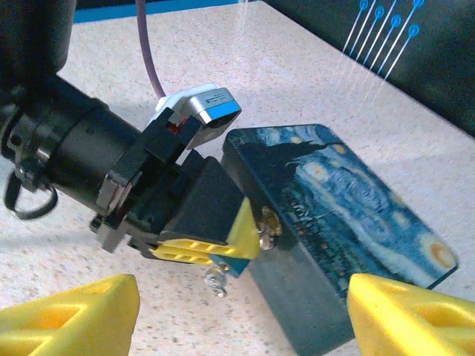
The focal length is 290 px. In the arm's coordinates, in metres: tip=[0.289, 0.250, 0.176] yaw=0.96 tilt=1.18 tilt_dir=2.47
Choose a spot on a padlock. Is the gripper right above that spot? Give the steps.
Padlock: pixel (232, 265)
Where the gripper would land: below the image
Offset right in the image ~ 0.007 m
Offset up in the image ~ 0.048 m
Image right, in the arm's axes = (cos(yaw), sin(yaw)) = (cos(0.96), sin(0.96)) = (0.574, 0.819)
Image up, in the arm's axes = (-sin(yaw), cos(yaw)) = (-0.819, 0.574)
Move = offset right * image right + offset up * image up = 0.007 * (0.574, 0.819) + 0.048 * (-0.819, 0.574) = (-0.035, 0.033) m
Goal = tip + move = (0.289, 0.250) + (-0.035, 0.033) = (0.254, 0.283) m
Distance to move = sqrt((-0.035)**2 + 0.033**2) = 0.048 m
Lined up (within 0.02 m)? 0.048 >= 0.02, so no
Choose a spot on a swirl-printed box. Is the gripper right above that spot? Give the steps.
Swirl-printed box: pixel (349, 200)
Where the gripper would land: below the image
Offset right in the image ~ 0.098 m
Offset up in the image ~ 0.104 m
Image right, in the arm's axes = (cos(yaw), sin(yaw)) = (cos(0.96), sin(0.96)) = (0.574, 0.819)
Image up, in the arm's axes = (-sin(yaw), cos(yaw)) = (-0.819, 0.574)
Move = offset right * image right + offset up * image up = 0.098 * (0.574, 0.819) + 0.104 * (-0.819, 0.574) = (-0.029, 0.140) m
Goal = tip + move = (0.289, 0.250) + (-0.029, 0.140) = (0.260, 0.390) m
Distance to move = sqrt((-0.029)**2 + 0.140**2) = 0.143 m
Lined up (within 0.02 m)? 0.143 >= 0.02, so no
